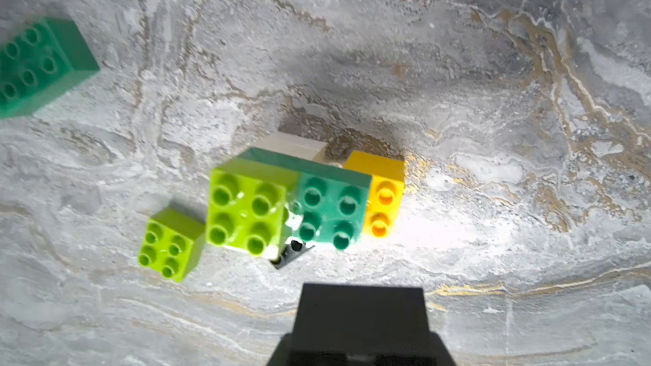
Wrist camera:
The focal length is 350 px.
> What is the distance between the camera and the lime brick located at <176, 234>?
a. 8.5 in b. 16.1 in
a
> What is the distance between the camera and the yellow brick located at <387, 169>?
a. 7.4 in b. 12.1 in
a
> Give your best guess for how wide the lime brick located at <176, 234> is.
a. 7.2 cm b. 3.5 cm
b
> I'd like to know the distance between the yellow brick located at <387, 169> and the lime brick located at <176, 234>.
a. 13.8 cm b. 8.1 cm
a
